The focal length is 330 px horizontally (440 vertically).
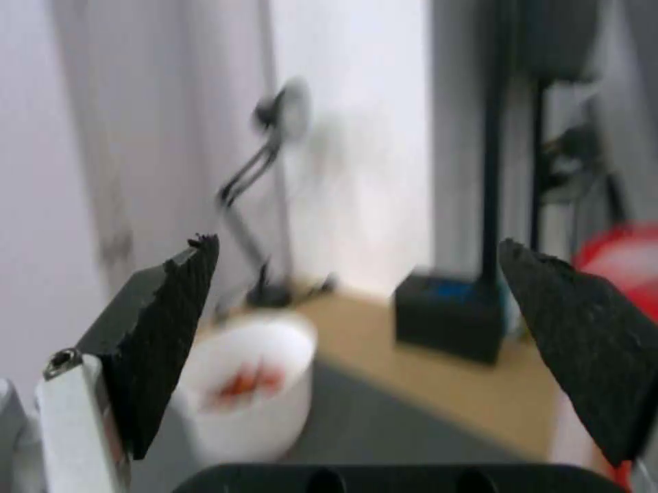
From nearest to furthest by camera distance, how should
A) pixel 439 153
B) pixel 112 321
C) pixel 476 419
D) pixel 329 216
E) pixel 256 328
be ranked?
pixel 112 321, pixel 476 419, pixel 256 328, pixel 439 153, pixel 329 216

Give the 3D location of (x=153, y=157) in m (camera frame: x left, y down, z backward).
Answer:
(0.601, -0.230, -1.149)

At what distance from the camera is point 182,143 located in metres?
1.238

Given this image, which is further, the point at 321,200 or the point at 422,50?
the point at 321,200

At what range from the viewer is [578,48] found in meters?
0.852

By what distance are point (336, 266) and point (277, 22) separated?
1.907 feet

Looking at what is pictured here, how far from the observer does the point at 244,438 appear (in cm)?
46.3

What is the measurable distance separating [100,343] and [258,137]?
1118 mm

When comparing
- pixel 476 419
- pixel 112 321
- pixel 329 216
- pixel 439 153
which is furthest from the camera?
pixel 329 216

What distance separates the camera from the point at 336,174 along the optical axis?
978 millimetres

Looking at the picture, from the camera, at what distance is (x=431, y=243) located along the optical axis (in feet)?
2.673

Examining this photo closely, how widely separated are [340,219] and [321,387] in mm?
449

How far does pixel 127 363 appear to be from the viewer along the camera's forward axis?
79mm

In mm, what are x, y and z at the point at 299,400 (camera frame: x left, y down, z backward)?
(45, 171, -499)

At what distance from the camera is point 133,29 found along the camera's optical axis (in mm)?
1070

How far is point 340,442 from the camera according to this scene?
0.525 meters

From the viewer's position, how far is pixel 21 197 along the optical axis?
878mm

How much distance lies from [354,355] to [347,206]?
364 mm

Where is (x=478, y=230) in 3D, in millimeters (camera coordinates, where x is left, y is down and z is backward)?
(-436, -37, -978)

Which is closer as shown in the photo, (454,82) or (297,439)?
(297,439)

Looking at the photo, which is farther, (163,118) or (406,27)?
(163,118)

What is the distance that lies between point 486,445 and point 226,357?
1.482 feet

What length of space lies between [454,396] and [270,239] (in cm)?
77.6
